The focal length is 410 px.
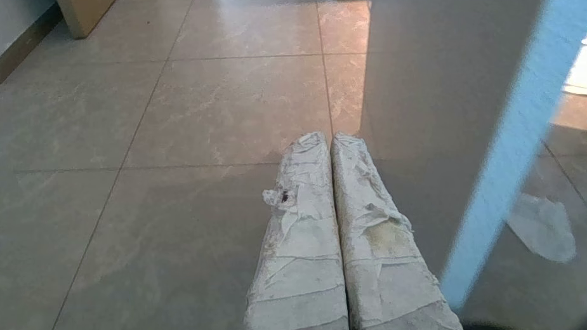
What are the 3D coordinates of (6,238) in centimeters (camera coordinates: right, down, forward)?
(-70.2, 17.9, 99.2)

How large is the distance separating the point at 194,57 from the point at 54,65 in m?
0.553

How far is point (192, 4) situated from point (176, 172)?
3.930ft

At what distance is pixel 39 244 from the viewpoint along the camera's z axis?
38.40 inches

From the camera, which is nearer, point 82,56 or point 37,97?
point 37,97

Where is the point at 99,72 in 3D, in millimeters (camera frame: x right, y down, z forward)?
(-739, -352, 1560)

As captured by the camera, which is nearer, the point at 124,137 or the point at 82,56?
the point at 124,137

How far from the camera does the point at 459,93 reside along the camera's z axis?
394 millimetres

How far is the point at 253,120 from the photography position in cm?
130.4

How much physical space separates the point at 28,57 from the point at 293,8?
1.150 m

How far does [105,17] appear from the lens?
6.322ft

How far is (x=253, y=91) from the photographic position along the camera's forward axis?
56.24 inches

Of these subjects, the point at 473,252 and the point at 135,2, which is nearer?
the point at 473,252

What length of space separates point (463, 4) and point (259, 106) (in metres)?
1.019

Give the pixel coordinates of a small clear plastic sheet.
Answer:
(541,235)

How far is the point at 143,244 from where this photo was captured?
0.965 m

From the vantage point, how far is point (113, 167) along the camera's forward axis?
1.164m

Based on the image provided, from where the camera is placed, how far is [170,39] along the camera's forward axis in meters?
1.738
